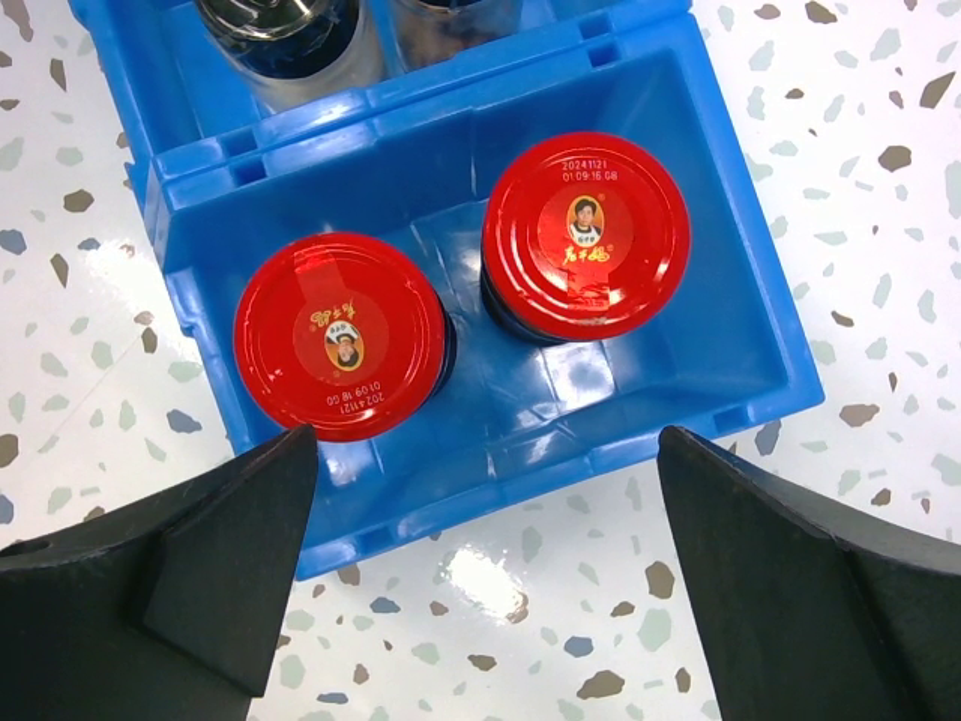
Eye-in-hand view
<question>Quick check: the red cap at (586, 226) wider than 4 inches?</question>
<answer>No</answer>
